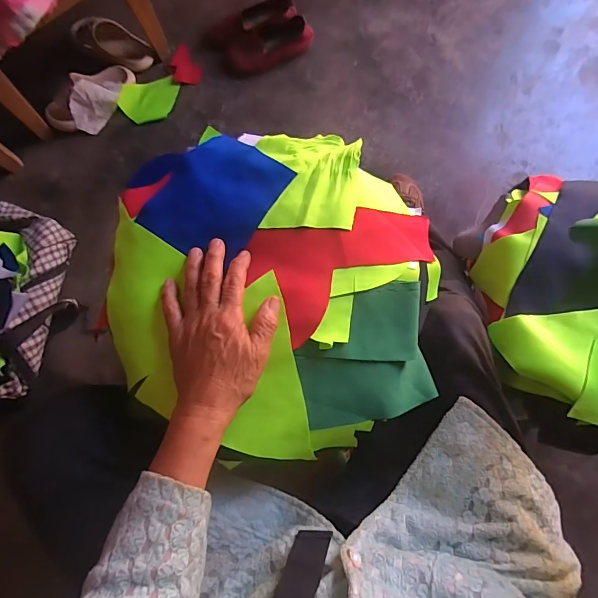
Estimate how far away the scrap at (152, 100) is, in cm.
99.2
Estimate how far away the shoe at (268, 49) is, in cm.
97.5
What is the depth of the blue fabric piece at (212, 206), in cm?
42.7
